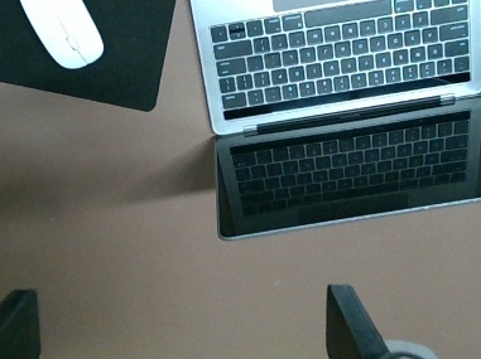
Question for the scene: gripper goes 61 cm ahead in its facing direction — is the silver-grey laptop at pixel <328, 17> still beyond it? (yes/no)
no

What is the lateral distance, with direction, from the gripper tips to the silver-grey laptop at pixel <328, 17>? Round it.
Just about 13 cm right.

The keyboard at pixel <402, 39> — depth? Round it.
About 52 cm.

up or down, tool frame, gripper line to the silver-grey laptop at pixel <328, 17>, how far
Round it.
Approximately 13 cm up.

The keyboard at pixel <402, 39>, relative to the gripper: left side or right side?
The answer is right.

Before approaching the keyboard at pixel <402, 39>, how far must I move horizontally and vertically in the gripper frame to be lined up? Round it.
It's 21 cm right and 11 cm up in the gripper's frame.

